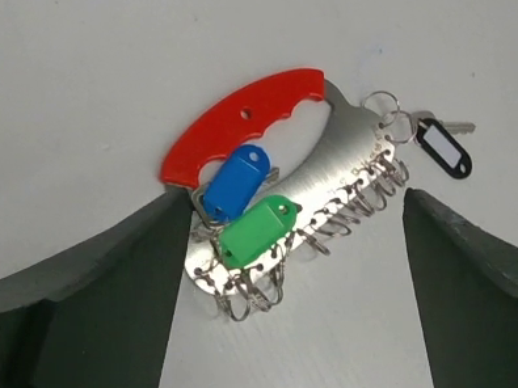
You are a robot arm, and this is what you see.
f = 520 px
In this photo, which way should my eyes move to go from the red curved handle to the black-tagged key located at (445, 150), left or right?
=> right
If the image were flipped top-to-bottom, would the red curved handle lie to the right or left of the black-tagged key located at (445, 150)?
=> left
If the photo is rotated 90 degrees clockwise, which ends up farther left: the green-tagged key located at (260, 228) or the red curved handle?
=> the green-tagged key
